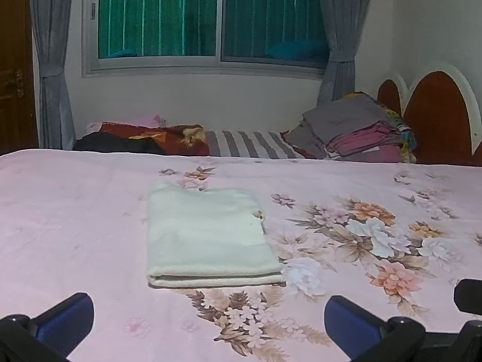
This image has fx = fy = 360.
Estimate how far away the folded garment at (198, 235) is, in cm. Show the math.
True size ≈ 16.1 cm
Edge pixels: (146, 235), (266, 235)
Size in pixels = 266 - 146 = 120 px
Depth = focal length × true size / size in pixels = 360 × 16.1 / 120 = 48.3 cm
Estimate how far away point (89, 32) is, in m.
1.918
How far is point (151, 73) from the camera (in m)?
2.061
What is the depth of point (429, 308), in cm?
40.0
